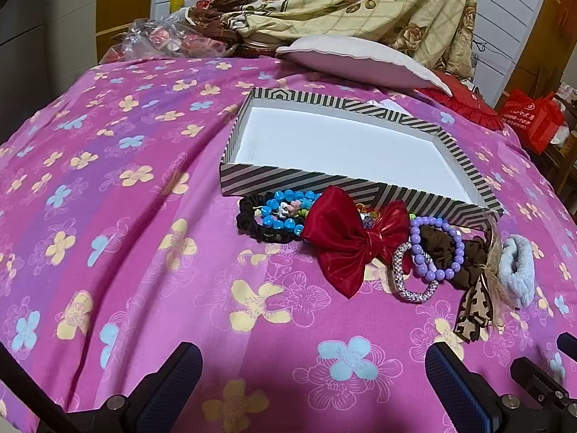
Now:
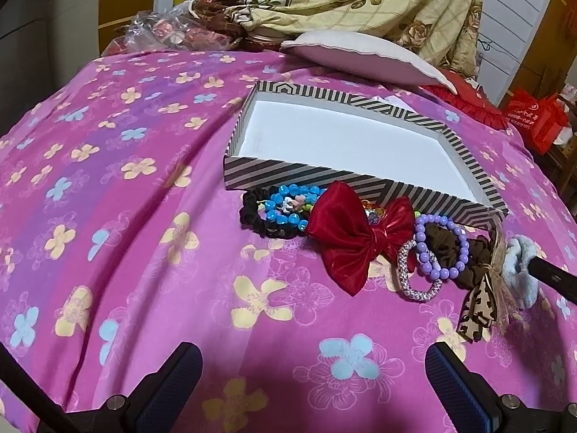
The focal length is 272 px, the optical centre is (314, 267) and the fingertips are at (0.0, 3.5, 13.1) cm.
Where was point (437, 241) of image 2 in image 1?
[431, 242]
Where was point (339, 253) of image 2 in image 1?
[334, 256]
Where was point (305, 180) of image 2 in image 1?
[300, 186]
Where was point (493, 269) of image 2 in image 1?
[488, 269]
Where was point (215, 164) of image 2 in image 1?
[211, 171]
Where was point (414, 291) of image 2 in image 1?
[409, 293]
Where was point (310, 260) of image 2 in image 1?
[306, 263]
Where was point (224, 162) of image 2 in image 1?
[220, 169]
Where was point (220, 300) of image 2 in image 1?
[218, 303]
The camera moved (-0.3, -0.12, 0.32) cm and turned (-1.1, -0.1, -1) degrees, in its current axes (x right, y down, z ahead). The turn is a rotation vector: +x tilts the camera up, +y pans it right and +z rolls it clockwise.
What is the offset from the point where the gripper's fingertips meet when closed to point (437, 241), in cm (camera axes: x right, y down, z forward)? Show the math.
Same point in image 1: (431, 242)
Lens distortion: small
Without the rotation = (431, 242) rotated by (1.1, 0.1, 1) degrees = (432, 239)
Disparity in x = 432 - 437 = -5 px, too small to triangulate
Depth ≈ 22.1 cm
Right of the camera ≈ 10.8 cm
Down from the camera ≈ -2.3 cm
Offset = (right, down, depth) - fingertips = (10.8, -2.3, 22.1) - (0.0, 3.5, 13.1) = (10.8, -5.8, 9.0) cm
Is that point where the fingertips would close? no
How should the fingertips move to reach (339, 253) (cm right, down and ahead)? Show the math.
Same point in image 1: (334, 256)
Lens distortion: small
Without the rotation = (334, 256) rotated by (1.1, 0.1, 1) degrees = (335, 251)
Disparity in x = 335 - 339 = -4 px, too small to triangulate
Depth ≈ 20.0 cm
Right of the camera = (x - centre x) · depth / focal length = (339 - 314) · 20.0 / 272 = 1.8 cm
Down from the camera = (y - centre y) · depth / focal length = (253 - 267) · 20.0 / 272 = -1.0 cm
Offset = (right, down, depth) - fingertips = (1.8, -1.0, 20.0) - (0.0, 3.5, 13.1) = (1.8, -4.5, 6.9) cm
Is that point where the fingertips would close? no
